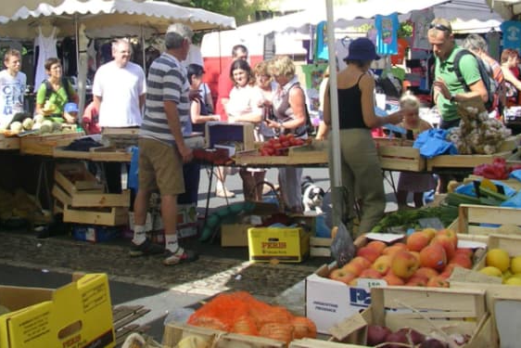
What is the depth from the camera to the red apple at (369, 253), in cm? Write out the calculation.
Edges: (358, 250), (378, 256)
Physical size across the line of sight ~ 10.2 cm
Apparent size = sqrt((378 - 358)**2 + (256 - 250)**2) = 21 px
Focal length ~ 790 px
Depth = focal length * physical size / apparent size = 790 * 10.2 / 21 = 383.7 cm
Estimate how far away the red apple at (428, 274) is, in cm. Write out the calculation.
Edges: (416, 270), (437, 276)
Physical size across the line of sight ~ 9.5 cm
Apparent size = sqrt((437 - 416)**2 + (276 - 270)**2) = 22 px
Depth = focal length * physical size / apparent size = 790 * 9.5 / 22 = 341.1 cm
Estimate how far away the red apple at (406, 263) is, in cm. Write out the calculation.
Edges: (405, 251), (405, 279)
Physical size across the line of sight ~ 12.2 cm
Apparent size = 279 - 251 = 28 px
Depth = focal length * physical size / apparent size = 790 * 12.2 / 28 = 344.2 cm
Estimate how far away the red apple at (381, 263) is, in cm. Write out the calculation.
Edges: (371, 265), (390, 265)
Physical size across the line of sight ~ 8.5 cm
Apparent size = 390 - 371 = 19 px
Depth = focal length * physical size / apparent size = 790 * 8.5 / 19 = 353.4 cm
